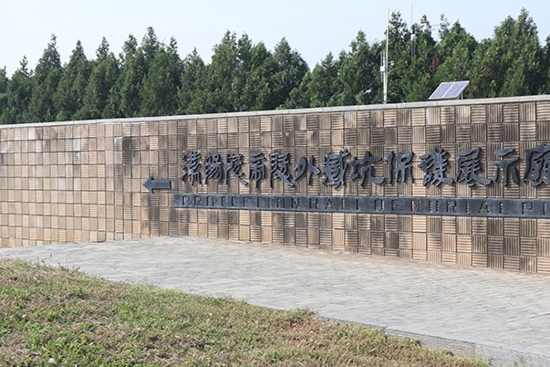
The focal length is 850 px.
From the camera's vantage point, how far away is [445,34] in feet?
71.9

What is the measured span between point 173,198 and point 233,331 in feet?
24.5

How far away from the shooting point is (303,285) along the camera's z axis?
8.35 m

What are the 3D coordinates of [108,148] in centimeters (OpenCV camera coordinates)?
(-270, -57, 1383)

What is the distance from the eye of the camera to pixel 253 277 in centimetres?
892

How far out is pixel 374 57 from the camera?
2099 cm

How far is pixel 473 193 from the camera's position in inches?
392

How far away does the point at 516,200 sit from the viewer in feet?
31.6

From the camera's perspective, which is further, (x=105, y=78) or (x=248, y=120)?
(x=105, y=78)

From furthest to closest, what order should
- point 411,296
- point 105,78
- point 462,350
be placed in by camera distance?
point 105,78, point 411,296, point 462,350

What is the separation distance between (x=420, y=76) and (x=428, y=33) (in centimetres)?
319

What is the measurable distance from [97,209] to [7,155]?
2505 millimetres

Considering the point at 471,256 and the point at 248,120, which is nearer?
the point at 471,256

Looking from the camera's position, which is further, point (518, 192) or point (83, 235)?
point (83, 235)

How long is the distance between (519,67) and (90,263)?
449 inches

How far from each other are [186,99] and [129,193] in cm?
940

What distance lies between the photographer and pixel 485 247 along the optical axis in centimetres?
985

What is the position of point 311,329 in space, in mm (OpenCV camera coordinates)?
(265, 1055, 6151)

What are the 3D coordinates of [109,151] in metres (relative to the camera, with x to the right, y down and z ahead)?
(-2.68, -0.53, 13.81)

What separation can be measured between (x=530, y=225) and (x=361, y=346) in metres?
4.50

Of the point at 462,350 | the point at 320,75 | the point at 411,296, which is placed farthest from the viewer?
the point at 320,75

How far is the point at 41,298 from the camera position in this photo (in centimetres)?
595

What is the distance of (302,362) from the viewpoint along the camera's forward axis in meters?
5.30
